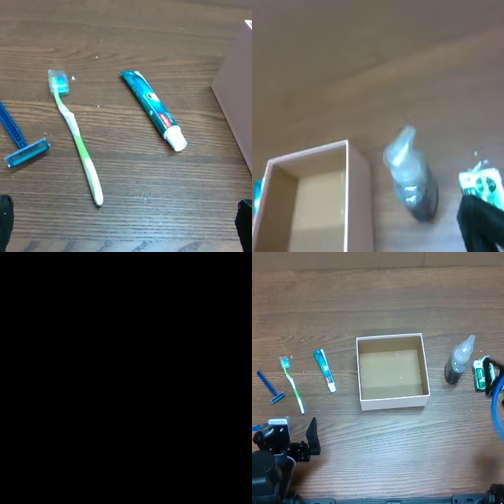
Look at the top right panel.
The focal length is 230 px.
gripper pushed 100 millimeters where it points... still short of the container seen at x=347, y=190? Yes or no?
Answer: yes
